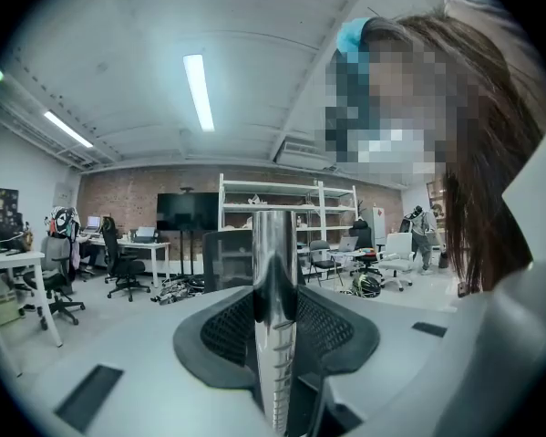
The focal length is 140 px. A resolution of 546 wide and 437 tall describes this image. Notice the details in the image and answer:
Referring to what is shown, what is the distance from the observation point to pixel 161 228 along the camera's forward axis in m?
2.341

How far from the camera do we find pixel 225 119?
219.1 cm

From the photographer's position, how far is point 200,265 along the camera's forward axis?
2700 mm

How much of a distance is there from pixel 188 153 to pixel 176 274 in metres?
2.859

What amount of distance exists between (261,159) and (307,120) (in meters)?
1.557

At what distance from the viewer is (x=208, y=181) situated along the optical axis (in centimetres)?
308.5

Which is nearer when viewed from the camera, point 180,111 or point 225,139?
point 180,111

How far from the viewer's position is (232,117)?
217.4 cm

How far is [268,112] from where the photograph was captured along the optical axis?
6.961 ft

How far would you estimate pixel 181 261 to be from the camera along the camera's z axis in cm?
256.1

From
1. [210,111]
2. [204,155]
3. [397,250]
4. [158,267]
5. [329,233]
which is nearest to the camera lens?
[210,111]

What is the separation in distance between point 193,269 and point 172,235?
869 millimetres

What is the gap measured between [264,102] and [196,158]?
2121 millimetres

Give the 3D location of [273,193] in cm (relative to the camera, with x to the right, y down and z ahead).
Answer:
(2.2, -60.8, 337.7)

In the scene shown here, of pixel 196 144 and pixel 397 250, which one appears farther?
pixel 196 144

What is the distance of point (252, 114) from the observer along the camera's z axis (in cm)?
214.2

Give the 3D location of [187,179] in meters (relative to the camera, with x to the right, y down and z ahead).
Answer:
(-2.049, -0.942, 2.962)

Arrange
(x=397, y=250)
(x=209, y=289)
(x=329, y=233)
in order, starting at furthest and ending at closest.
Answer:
(x=329, y=233), (x=397, y=250), (x=209, y=289)

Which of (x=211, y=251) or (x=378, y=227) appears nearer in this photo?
(x=211, y=251)

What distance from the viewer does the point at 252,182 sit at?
266.5cm

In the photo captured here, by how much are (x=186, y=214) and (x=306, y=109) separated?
9.726 ft

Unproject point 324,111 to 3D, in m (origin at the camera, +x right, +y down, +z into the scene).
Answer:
(0.901, -1.908, 2.031)

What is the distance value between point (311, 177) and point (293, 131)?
154.8 centimetres
